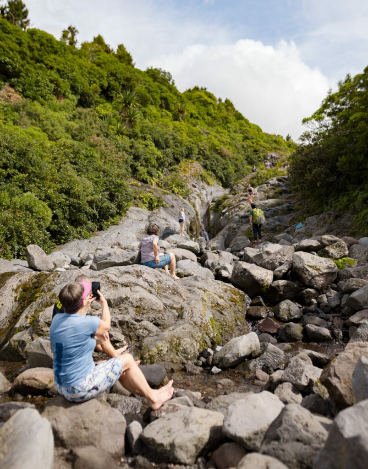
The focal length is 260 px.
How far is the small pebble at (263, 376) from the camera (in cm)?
494.9
